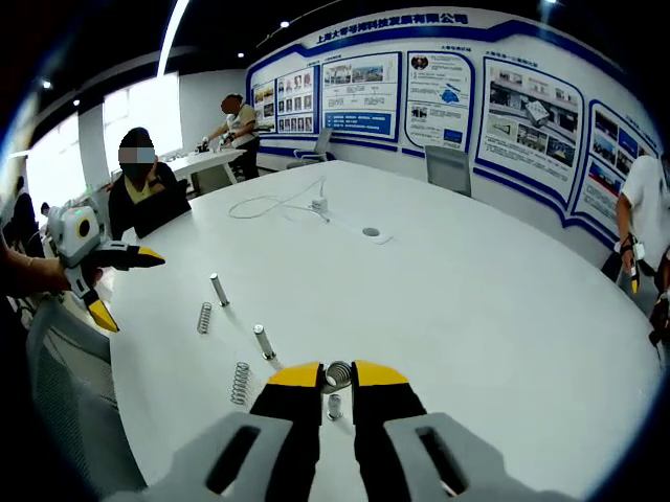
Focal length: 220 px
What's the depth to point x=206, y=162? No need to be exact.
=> 69 in
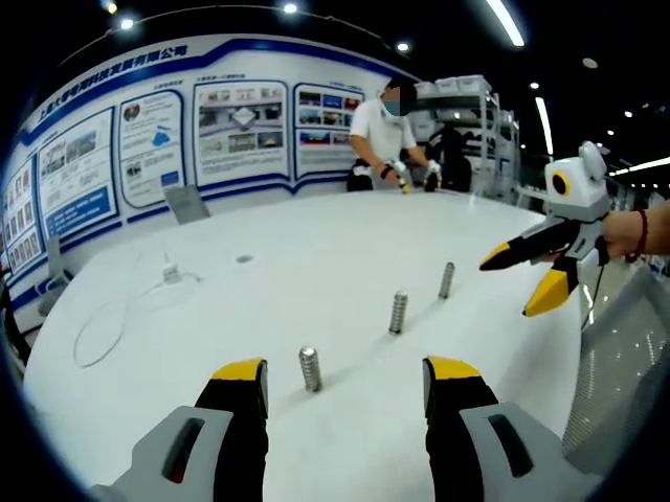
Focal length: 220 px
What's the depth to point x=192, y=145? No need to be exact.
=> 58 in
